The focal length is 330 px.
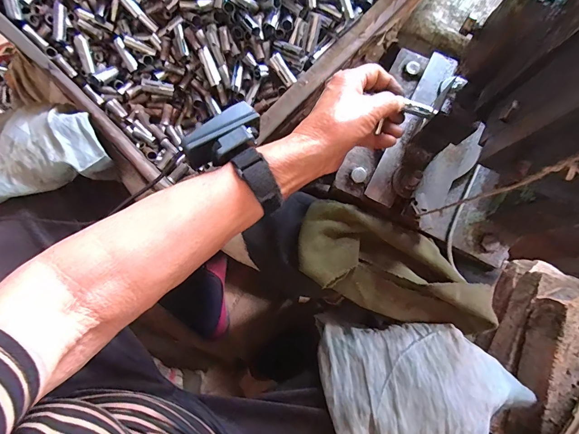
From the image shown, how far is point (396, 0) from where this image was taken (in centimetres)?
37.5

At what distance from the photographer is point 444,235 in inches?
15.46

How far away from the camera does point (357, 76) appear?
1.020ft

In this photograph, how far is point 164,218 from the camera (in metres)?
0.251

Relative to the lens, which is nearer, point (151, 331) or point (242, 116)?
point (242, 116)

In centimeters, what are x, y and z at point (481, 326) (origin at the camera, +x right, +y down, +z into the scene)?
(22.7, 12.9, 39.3)

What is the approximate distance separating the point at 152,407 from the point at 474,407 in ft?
1.067

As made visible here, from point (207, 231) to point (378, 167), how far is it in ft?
0.725

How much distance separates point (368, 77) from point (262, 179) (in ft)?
0.501

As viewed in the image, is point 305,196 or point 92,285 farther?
point 305,196

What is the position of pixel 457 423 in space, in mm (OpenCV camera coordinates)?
(168, 208, 334)

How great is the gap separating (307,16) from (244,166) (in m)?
0.221

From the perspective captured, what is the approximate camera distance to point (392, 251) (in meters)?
0.393

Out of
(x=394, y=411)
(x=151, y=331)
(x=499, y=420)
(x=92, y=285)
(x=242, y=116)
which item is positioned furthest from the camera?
(x=151, y=331)

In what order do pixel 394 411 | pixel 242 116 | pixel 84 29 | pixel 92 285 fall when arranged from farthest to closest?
pixel 84 29 → pixel 394 411 → pixel 242 116 → pixel 92 285

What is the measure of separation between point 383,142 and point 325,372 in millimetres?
262

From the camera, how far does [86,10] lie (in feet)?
1.285

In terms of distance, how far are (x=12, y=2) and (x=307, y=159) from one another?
0.357 meters

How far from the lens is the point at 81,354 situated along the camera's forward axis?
23.1cm

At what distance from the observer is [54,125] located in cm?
35.2

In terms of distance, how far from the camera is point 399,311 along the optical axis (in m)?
0.394

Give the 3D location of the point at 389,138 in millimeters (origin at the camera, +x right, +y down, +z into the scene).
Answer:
(105, -81, 347)

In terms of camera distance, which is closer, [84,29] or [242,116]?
[242,116]
